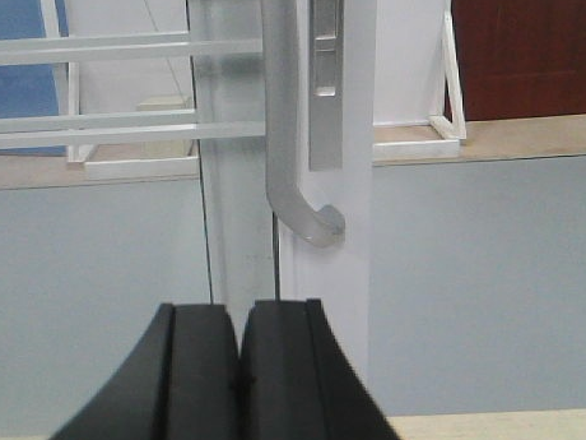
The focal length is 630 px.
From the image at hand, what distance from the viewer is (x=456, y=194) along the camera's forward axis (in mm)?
2450

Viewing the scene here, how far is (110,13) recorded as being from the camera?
470 millimetres

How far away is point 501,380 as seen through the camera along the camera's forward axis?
148.3cm

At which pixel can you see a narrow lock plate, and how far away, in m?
[325, 49], 0.475 m

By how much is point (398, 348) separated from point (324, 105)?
1.19 m

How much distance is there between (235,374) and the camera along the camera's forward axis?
0.09 meters

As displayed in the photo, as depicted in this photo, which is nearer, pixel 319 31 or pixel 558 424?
pixel 319 31

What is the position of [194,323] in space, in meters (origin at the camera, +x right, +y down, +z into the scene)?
(-0.016, 0.017, 0.104)

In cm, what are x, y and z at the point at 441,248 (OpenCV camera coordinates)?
(46.5, 8.7, 205.8)

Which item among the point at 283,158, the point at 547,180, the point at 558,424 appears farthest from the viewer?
the point at 547,180

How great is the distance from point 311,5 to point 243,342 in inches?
15.83

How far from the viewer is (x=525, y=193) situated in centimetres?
243.9

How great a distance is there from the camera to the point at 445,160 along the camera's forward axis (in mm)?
2790

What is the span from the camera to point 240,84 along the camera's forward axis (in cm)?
48.2

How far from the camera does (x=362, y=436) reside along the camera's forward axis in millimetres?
81

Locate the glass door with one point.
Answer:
(24, 74)

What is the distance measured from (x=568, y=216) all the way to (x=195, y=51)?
2046 mm

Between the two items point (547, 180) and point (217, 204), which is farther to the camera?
point (547, 180)

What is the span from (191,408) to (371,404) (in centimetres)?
2.5
